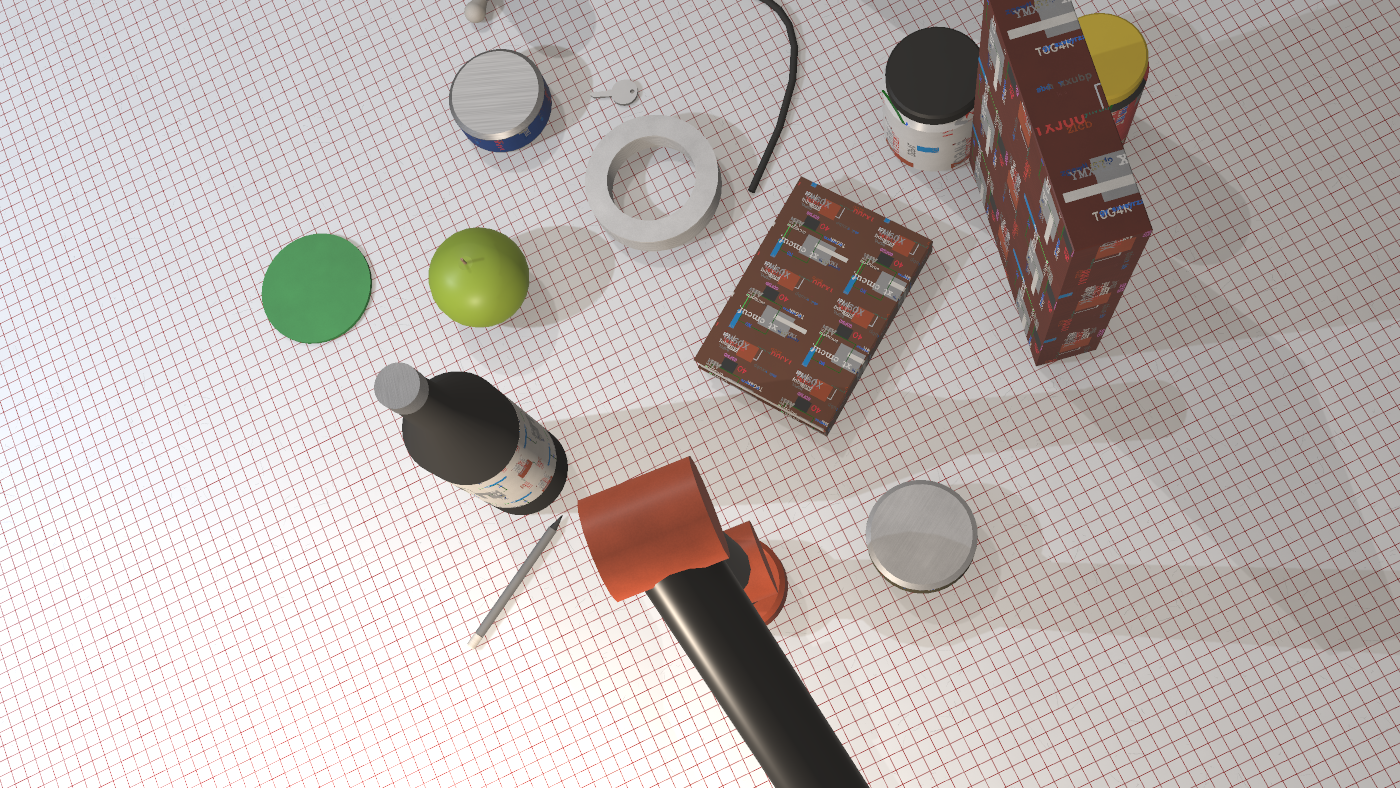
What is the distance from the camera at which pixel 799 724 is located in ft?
2.467

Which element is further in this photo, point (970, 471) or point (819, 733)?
point (970, 471)

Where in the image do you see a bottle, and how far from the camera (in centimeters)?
[475, 438], 98.2 centimeters

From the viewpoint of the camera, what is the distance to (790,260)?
1.170 m

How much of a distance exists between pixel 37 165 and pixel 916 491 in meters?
0.857

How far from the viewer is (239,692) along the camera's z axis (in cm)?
118.1

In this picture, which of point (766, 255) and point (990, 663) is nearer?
point (990, 663)

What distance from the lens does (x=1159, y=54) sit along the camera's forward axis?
119.1 centimetres

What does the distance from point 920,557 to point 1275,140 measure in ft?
1.475

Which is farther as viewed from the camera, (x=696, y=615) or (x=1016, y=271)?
(x=1016, y=271)

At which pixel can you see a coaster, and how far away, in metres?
[316, 288], 1.250 metres

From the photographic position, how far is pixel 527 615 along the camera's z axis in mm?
1161

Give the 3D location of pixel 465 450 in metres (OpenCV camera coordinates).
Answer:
(-0.161, 0.039, 0.982)

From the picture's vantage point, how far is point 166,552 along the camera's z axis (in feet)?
3.998

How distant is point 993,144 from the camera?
105.1 cm

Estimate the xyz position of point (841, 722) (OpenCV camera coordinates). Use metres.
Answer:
(0.109, 0.253, 1.106)

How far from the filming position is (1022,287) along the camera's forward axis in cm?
110.2

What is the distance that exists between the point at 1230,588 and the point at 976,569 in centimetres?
18.9

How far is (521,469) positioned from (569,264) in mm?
231
